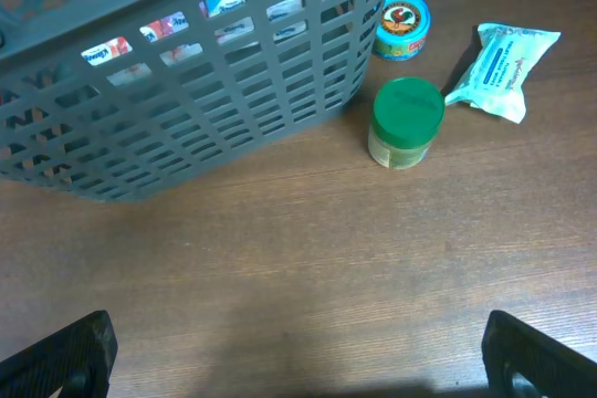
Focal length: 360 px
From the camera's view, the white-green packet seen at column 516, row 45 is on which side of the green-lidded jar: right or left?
right
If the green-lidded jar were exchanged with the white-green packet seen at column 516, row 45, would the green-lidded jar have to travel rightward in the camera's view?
yes
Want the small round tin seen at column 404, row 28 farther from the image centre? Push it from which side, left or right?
left
